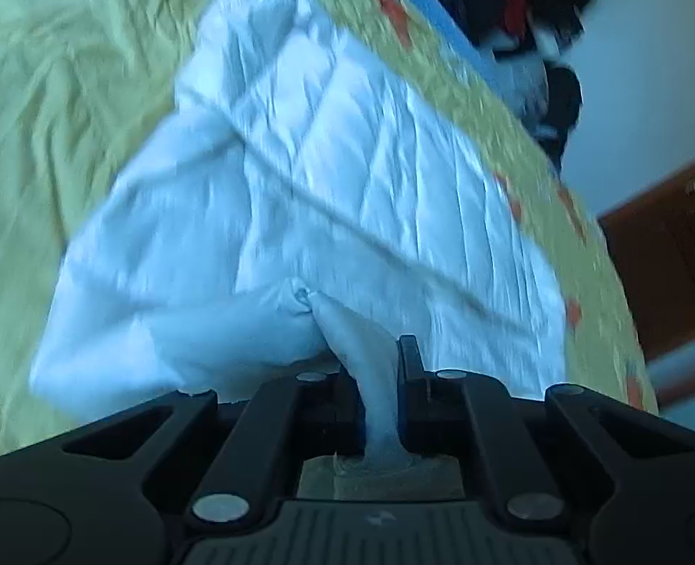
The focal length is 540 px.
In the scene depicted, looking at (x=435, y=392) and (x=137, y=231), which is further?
(x=137, y=231)

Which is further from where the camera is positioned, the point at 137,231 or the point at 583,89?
the point at 583,89

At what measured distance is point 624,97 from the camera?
2.067m

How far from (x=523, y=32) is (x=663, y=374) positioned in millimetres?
1897

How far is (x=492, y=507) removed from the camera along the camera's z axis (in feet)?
0.206

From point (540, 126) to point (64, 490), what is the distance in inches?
87.31

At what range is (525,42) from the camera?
72.01 inches

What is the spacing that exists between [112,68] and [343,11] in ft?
1.261

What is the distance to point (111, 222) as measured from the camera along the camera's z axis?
0.222 metres

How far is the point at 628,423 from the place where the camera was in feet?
0.262

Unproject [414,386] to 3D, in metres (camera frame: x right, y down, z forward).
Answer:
(0.013, 0.021, 0.106)

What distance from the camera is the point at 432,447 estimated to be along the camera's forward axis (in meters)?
0.099

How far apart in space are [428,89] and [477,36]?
125.6 centimetres

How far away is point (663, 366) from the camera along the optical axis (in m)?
2.491

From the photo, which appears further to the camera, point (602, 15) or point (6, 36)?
point (602, 15)

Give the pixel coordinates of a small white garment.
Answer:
[313,189]

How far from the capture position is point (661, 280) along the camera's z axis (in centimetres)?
234.3

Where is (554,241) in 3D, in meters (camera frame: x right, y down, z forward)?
(0.337, -0.063, 0.830)
